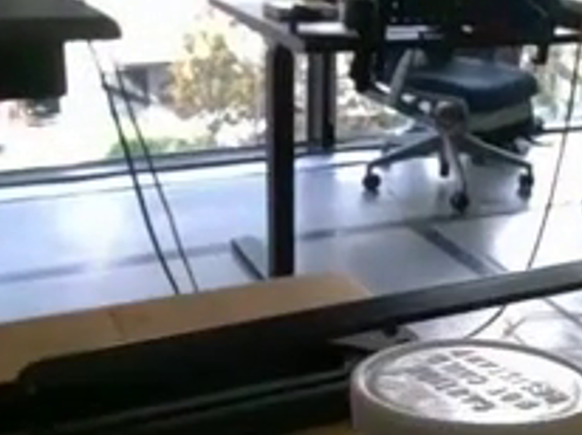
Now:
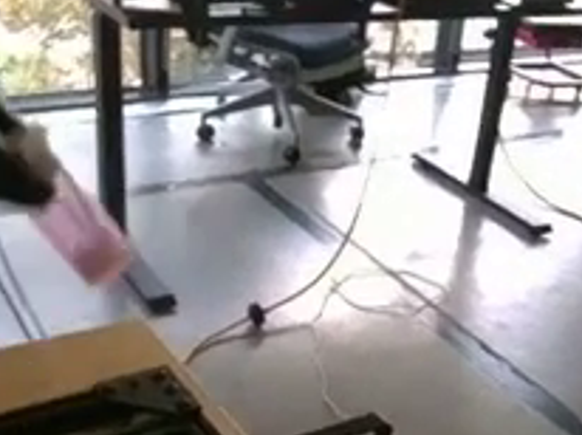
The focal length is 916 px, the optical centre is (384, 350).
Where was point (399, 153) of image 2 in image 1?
[570, 200]
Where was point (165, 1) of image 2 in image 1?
[341, 27]
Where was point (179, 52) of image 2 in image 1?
[346, 100]
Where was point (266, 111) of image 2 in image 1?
[432, 160]
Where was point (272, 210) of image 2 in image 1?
[441, 254]
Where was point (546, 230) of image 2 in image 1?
out of view
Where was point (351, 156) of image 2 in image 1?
[521, 204]
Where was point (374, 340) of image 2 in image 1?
hidden
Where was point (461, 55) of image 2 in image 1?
out of view
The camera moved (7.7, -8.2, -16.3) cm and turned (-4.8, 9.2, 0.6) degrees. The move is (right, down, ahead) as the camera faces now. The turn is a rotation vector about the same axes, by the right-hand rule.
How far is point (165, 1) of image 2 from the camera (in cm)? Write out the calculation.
Same point in image 1: (341, 27)
Lens distortion: small
With the camera's turn undone = (341, 27) rotated by (4.8, -9.2, -0.6) degrees = (183, -69)
Parallax in y = -69 − 1 = -70 px
Pixels from centre = -69 − 350 = -419 px
Depth = (focal length × move down − pixels from centre × move ahead) / parallax = (916 × (-8.2) − (-419) × (-16.3)) / (-70) = (-7511.2 − 6829.7) / (-70) = -14340.9 / (-70) = 204.9 cm
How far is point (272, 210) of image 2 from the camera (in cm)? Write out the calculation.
Same point in image 1: (441, 254)
Lens distortion: small
With the camera's turn undone = (441, 254) rotated by (4.8, -9.2, -0.6) degrees = (292, 175)
Parallax in y = 175 − 210 = -35 px
Pixels from centre = 175 − 350 = -175 px
Depth = (focal length × move down − pixels from centre × move ahead) / parallax = (916 × (-8.2) − (-175) × (-16.3)) / (-35) = (-7511.2 − 2852.5) / (-35) = -10363.7 / (-35) = 296.1 cm
